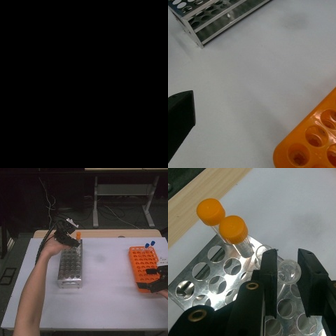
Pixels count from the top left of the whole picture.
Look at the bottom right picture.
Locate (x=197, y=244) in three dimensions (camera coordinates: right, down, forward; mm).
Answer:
(-87, -13, 263)

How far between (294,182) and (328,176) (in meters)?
0.070

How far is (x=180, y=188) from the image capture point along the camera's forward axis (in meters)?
1.186

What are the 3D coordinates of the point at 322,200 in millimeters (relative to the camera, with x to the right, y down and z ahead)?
(128, -94, 262)

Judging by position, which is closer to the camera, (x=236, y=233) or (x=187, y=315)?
(x=187, y=315)

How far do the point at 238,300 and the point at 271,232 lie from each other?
20.1cm

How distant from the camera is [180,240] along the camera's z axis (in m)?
0.269

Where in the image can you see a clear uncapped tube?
(288, 271)

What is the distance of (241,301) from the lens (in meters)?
0.063

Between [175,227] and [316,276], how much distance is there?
29.5cm

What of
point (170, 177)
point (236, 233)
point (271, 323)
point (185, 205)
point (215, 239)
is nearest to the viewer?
point (236, 233)

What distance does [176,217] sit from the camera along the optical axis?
12.22 inches

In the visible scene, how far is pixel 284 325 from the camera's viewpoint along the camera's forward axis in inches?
5.54

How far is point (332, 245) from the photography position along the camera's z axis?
233 millimetres

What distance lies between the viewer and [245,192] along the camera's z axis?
28.6cm

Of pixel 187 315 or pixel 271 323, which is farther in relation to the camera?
pixel 271 323

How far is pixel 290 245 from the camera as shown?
242 mm

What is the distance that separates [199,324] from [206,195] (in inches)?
12.16
